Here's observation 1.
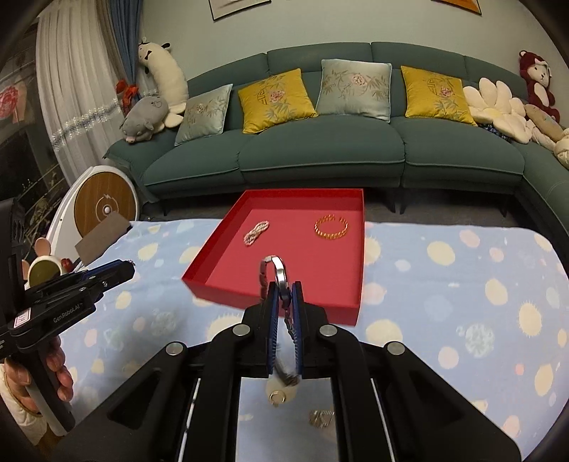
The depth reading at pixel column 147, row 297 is 33 centimeters.
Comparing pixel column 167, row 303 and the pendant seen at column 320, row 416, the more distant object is pixel column 167, row 303.
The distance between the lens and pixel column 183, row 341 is 26 centimeters.
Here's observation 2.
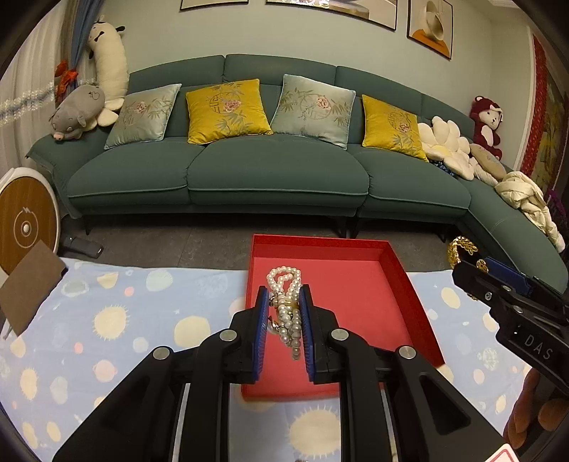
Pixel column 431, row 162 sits 106 centimeters from the camera.
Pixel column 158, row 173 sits 71 centimeters from the camera.
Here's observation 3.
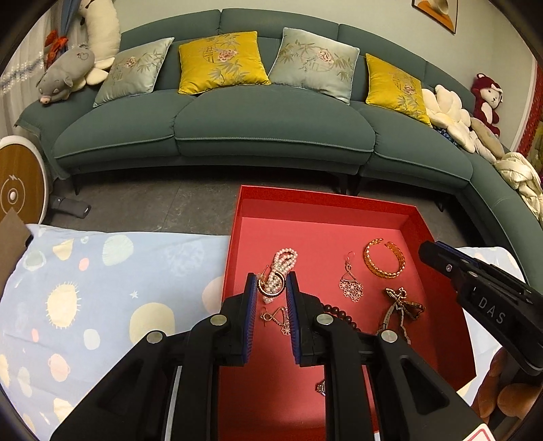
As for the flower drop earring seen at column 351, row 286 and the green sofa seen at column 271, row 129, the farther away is the green sofa.
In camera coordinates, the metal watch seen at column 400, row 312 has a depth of 19 centimeters.
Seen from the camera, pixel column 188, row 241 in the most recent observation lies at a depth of 23 centimeters.
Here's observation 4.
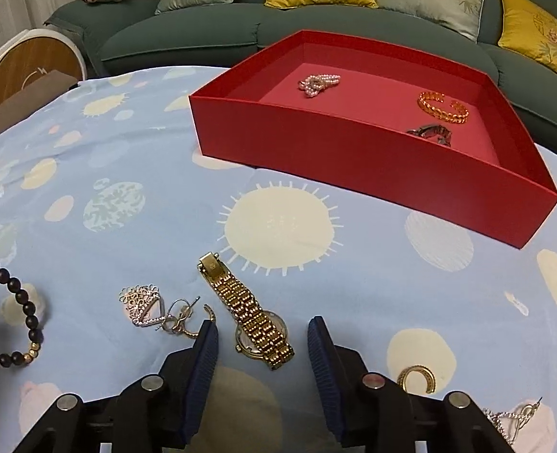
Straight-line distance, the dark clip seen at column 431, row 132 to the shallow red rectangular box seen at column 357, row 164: 12 centimeters.
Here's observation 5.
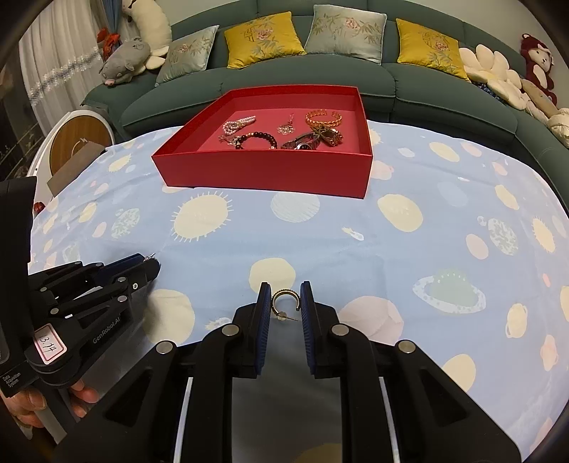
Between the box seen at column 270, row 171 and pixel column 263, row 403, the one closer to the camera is pixel column 263, row 403.
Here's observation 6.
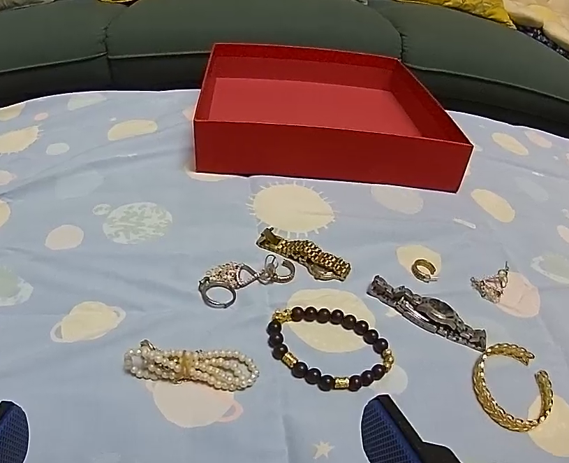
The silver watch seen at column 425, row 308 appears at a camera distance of 26 centimeters.
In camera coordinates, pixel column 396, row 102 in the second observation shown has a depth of 115 centimeters.
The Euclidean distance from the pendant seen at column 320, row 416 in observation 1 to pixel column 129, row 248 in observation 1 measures 55 centimeters.
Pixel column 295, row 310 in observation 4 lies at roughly 13 centimeters from the camera.
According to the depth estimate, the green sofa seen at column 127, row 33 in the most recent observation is 89 centimeters from the camera.
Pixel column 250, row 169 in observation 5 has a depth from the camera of 20 centimeters.
